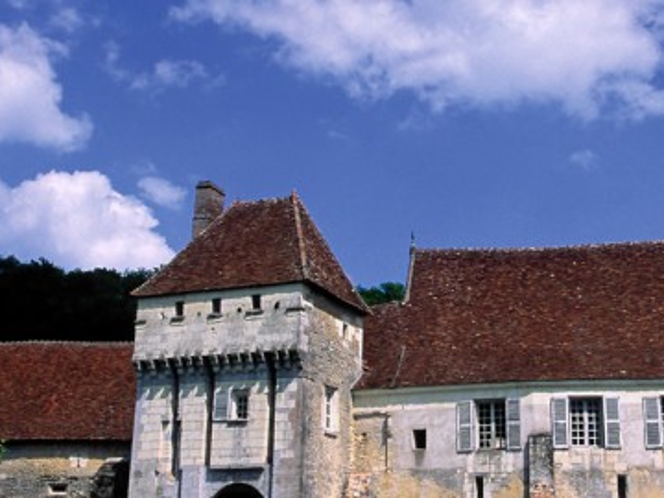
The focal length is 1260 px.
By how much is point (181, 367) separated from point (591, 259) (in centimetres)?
1044

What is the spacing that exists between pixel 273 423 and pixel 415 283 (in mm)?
6285

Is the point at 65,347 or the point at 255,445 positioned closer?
the point at 255,445

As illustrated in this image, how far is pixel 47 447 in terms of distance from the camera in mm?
30739

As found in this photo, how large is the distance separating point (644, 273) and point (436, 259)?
5.48 m

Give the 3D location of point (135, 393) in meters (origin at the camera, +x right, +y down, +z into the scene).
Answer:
(-4.73, 3.51, 31.26)

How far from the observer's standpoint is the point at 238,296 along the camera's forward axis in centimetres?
2858

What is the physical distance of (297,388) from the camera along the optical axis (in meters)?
27.3

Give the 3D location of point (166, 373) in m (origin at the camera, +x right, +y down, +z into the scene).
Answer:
(-3.70, 2.82, 29.07)

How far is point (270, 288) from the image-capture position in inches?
1111

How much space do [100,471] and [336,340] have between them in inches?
247

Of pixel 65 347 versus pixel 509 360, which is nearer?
pixel 509 360

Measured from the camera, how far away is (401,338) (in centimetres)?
3045

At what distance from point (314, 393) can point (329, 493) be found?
2.30 metres

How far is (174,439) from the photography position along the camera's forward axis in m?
28.6

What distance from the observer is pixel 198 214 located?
106 ft

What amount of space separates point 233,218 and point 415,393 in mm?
6314

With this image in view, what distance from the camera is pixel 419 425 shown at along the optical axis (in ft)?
93.9

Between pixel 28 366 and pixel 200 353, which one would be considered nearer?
pixel 200 353

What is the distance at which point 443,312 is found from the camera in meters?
30.7

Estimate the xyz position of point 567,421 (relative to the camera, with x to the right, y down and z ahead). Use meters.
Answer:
(5.16, 3.80, 27.42)
